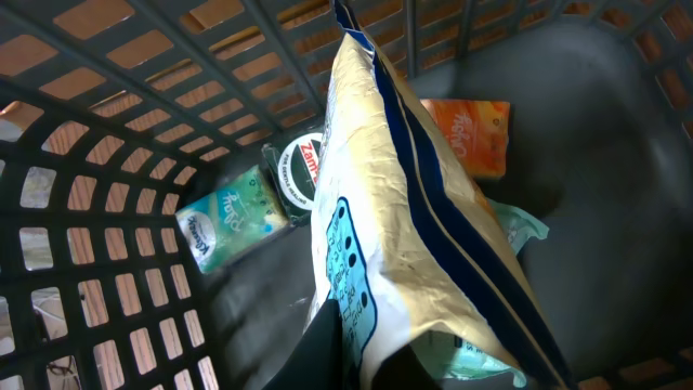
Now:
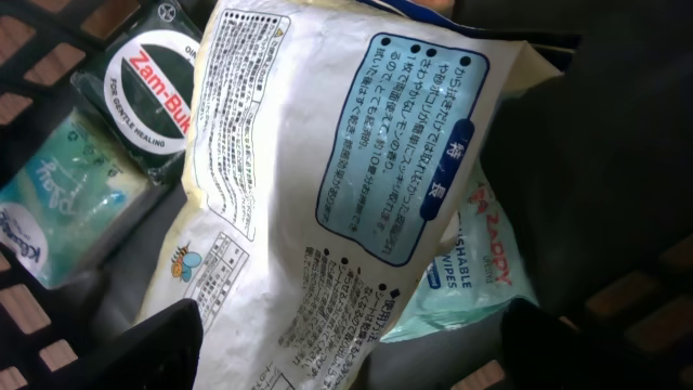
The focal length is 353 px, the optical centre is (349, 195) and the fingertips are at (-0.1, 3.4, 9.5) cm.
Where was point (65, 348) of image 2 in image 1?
[195, 315]
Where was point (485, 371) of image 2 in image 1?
out of view
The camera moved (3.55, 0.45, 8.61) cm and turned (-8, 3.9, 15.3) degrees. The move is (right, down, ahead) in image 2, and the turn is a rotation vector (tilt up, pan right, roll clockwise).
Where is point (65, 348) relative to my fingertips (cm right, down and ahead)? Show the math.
Match in image 1: (195, 315)
Lens distortion: small
Without the rotation = (195, 315) rotated by (8, -3.9, -15.3) degrees = (204, 304)
Shift in x = 204 - 65 = 139 px
Pixels from centre = 204 - 349 = -145 px
Depth = (focal length × move right - pixels from centre × move ahead) / shift = (353 × 3.55 - (-145) × 8.61) / 139 = (1253.15 - (-1248.45)) / 139 = 2501.6 / 139 = 18.0 cm
Right of the camera ≈ -14.7 cm
Down from the camera ≈ 7.9 cm
From the fingertips = (right, down, depth) - fingertips = (-14.7, 7.9, 18.0) - (-0.1, 3.4, 9.5) = (-14.6, 4.5, 8.5) cm
Would the fingertips close on that exact spot? no
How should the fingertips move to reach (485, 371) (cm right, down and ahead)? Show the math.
Match in image 1: out of view, so can't triangulate
Estimated depth ≈ 15.5 cm
Right of the camera = (x - centre x) × depth / focal length = (485 - 349) × 15.5 / 353 = 6.0 cm
Down from the camera = (y - centre y) × depth / focal length = (371 - 195) × 15.5 / 353 = 7.7 cm
From the fingertips = (right, down, depth) - fingertips = (6.0, 7.7, 15.5) - (-0.1, 3.4, 9.5) = (6.1, 4.3, 6.0) cm
Would the fingertips close on that exact spot? no
